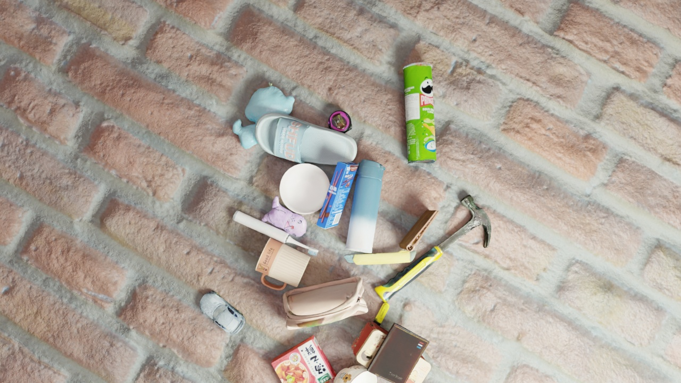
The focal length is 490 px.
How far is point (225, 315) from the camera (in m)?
1.141
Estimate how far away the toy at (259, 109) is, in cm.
118.1
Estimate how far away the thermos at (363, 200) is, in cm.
116.0
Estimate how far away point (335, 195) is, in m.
1.120
